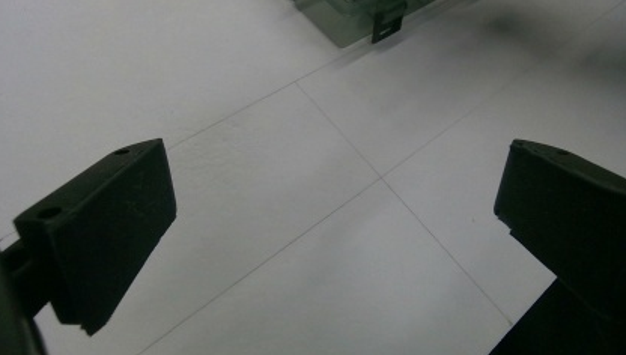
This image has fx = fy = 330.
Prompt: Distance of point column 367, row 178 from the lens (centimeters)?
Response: 20.4

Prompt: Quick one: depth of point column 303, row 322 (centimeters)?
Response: 16.5

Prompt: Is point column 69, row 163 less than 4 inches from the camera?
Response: Nope

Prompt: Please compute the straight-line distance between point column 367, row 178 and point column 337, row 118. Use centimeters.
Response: 4.8

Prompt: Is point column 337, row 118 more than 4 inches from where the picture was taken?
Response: Yep

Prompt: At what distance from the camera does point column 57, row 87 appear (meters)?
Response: 0.214

